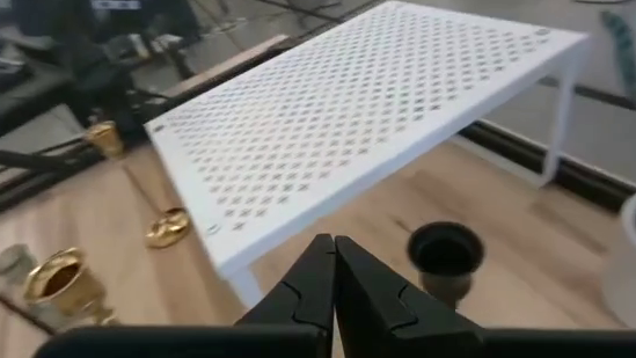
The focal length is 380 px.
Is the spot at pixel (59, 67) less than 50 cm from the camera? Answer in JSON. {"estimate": false}
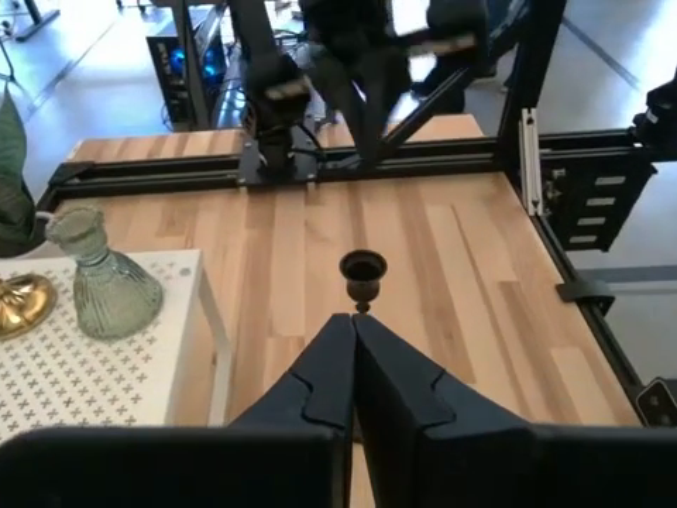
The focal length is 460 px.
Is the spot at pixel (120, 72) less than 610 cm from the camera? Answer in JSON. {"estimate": true}
